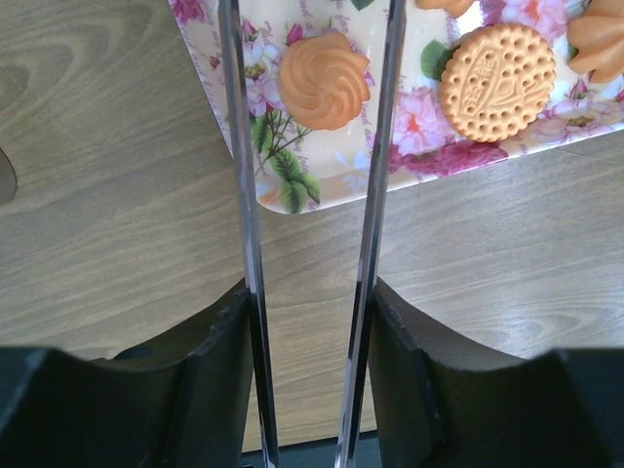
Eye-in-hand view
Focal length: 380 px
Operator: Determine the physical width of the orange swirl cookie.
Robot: Approx. 38 mm.
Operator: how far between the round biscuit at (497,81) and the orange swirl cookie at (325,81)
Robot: Approx. 75 mm.
